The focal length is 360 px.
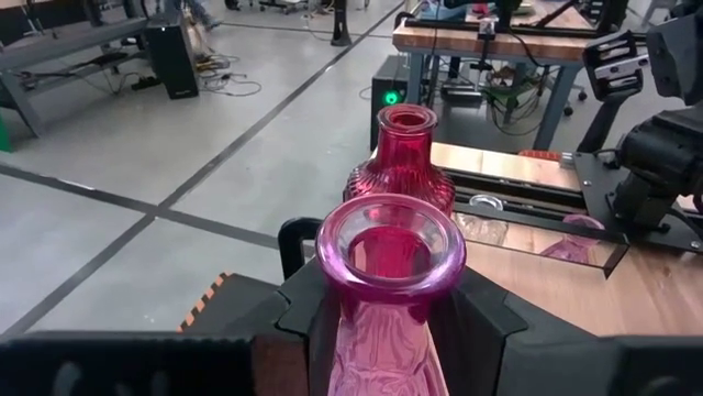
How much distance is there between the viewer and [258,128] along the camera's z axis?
8.650ft

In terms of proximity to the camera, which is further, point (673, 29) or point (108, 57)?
point (108, 57)

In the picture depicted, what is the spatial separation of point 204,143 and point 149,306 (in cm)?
133.3

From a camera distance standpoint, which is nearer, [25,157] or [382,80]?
[382,80]

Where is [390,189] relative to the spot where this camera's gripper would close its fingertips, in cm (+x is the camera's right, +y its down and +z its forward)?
(0.8, -2.5, 6.7)

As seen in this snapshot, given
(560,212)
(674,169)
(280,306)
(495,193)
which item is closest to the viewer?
(280,306)

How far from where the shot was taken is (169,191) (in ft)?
6.644

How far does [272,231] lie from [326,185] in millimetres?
461

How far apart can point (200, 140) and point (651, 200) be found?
253.7cm

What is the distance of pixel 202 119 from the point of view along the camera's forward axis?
9.005ft

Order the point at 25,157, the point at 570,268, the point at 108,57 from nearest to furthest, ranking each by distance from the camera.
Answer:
the point at 570,268
the point at 25,157
the point at 108,57

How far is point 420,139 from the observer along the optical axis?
0.168 meters

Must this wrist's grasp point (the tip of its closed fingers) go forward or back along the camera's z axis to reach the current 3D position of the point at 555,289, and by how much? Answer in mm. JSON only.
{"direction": "forward", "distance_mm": 136}

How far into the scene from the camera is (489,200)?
0.403m

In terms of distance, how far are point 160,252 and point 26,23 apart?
2.223 metres

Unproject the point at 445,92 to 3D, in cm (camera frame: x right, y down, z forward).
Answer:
(63.6, -75.1, 246.4)

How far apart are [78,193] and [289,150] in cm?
124.0

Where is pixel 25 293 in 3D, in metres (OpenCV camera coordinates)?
(-1.377, 0.385, 1.479)

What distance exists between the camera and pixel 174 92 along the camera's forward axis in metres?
3.072

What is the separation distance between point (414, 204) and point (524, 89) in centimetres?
268.1

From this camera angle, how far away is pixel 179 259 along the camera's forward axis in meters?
1.626

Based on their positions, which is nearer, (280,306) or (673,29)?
(280,306)

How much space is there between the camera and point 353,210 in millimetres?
97

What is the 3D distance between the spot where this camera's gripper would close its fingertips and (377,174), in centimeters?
7.9

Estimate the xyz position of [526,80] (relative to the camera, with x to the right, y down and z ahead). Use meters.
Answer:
(1.172, -0.816, 2.395)

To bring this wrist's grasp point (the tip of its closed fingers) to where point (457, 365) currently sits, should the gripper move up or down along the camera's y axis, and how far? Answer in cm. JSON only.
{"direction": "down", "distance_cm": 1.8}

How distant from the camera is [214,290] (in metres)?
1.451
